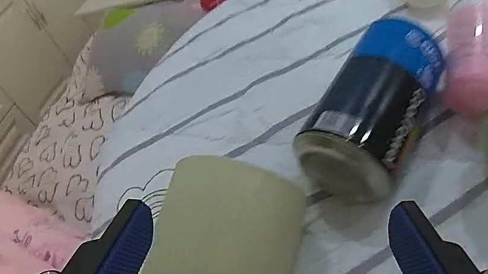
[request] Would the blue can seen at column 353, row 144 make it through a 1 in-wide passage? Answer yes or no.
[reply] no
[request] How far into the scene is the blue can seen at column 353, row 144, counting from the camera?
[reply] 7.1 in
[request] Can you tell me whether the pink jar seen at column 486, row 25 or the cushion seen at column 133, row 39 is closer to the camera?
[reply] the pink jar
